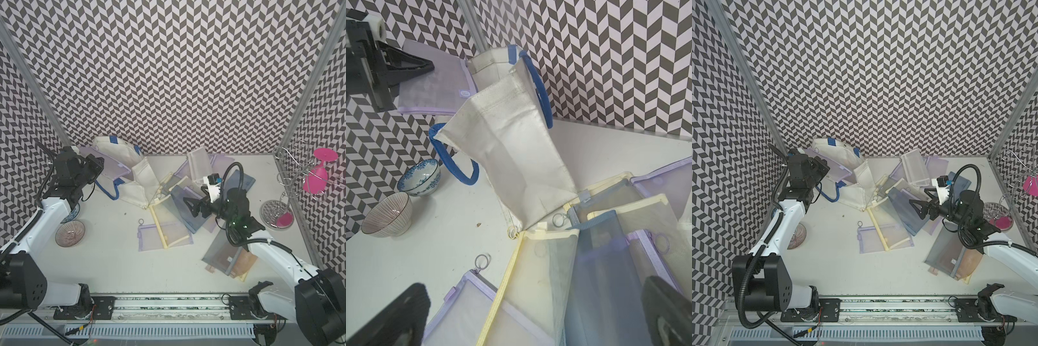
the lilac pencil pouch seen at (434, 91) lateral side: left
vertical aim offset for the lilac pencil pouch seen at (434, 91), gripper frame: up 40 millimetres
hand lateral shift for the canvas bag seen at (508, 142): left 24 millimetres
gripper advance to level with the canvas bag seen at (508, 142): 251 millimetres
